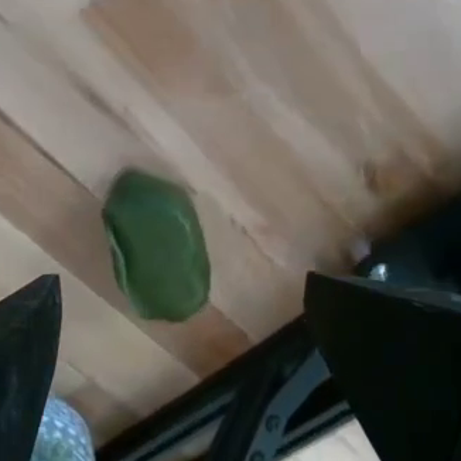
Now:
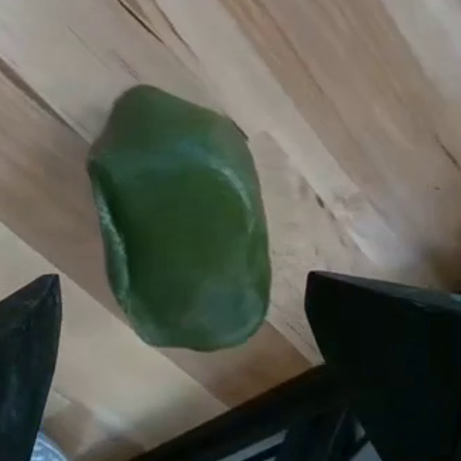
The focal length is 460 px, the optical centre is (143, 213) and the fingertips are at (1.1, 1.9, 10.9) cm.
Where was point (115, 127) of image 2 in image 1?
[117, 192]
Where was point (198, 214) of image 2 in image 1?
[164, 236]
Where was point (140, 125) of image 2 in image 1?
[133, 191]
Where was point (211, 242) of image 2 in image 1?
[171, 251]
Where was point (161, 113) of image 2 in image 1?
[145, 185]
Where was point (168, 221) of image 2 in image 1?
[148, 240]
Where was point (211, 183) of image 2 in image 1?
[172, 223]
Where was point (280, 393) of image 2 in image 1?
[233, 365]
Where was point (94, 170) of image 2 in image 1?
[105, 215]
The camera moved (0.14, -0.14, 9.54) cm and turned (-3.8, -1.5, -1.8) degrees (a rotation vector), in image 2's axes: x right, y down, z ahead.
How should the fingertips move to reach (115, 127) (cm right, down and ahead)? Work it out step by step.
Match in image 1: (117, 192)
Lens distortion: small
Without the rotation = (117, 192) rotated by (3.8, 1.5, 1.8) degrees = (130, 161)
Disparity in y = 161 − 127 = 34 px
Pixels from centre = 161 − 213 = -52 px
Depth = (focal length × move down − pixels from centre × move ahead) ÷ disparity = (460 × (-0.14) − (-52) × 9.54) ÷ 34 = (-64.4 − (-496.08)) ÷ 34 = 431.68 ÷ 34 = 12.7 cm
Right of the camera = (x − centre x) × depth ÷ focal length = (115 − 143) × 12.7 ÷ 460 = -0.8 cm
Down from the camera = (y − centre y) × depth ÷ focal length = (127 − 213) × 12.7 ÷ 460 = -2.4 cm
Offset = (right, down, depth) − fingertips = (-0.8, -2.4, 12.7) − (1.1, 1.9, 10.9) = (-1.9, -4.3, 1.8) cm
Is that point where the fingertips would close? no
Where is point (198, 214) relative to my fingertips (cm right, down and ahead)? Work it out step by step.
Match in image 1: (164, 236)
Lens distortion: small
Without the rotation = (164, 236) rotated by (3.8, 1.5, 1.8) degrees = (176, 206)
Disparity in x = 176 − 198 = -22 px
Pixels from centre = 176 − 143 = 33 px
Depth = (focal length × move right − pixels from centre × move ahead) ÷ disparity = (460 × 0.14 − 33 × 9.54) ÷ (-22) = (64.4 − 314.82) ÷ (-22) = -250.42 ÷ (-22) = 11.4 cm
Right of the camera = (x − centre x) × depth ÷ focal length = (198 − 143) × 11.4 ÷ 460 = 1.4 cm
Down from the camera = (y − centre y) × depth ÷ focal length = (214 − 213) × 11.4 ÷ 460 = 0.0 cm
Offset = (right, down, depth) − fingertips = (1.4, 0.0, 11.4) − (1.1, 1.9, 10.9) = (0.3, -1.9, 0.5) cm
Is that point where the fingertips would close? maybe
